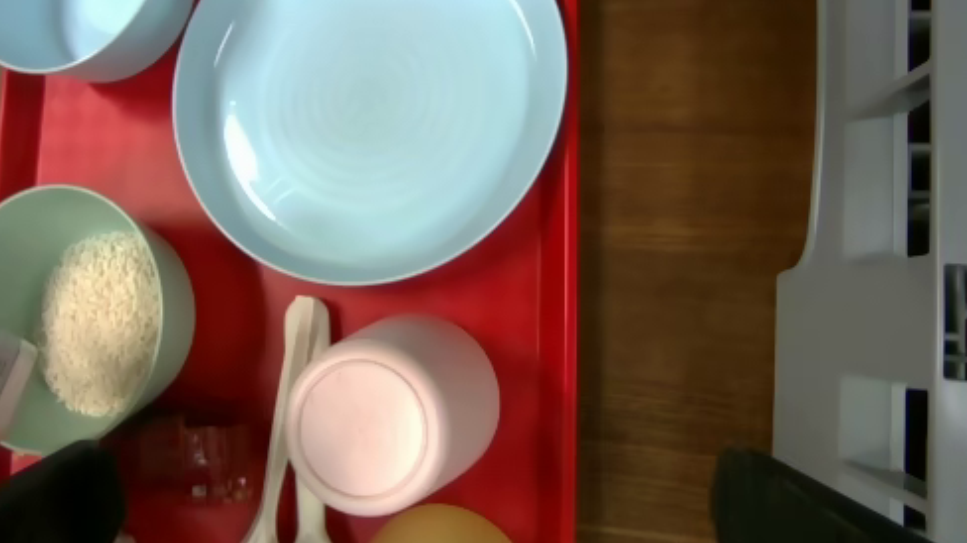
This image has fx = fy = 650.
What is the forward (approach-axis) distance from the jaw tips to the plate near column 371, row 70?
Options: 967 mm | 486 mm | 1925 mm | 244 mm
244 mm
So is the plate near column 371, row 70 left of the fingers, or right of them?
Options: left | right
left
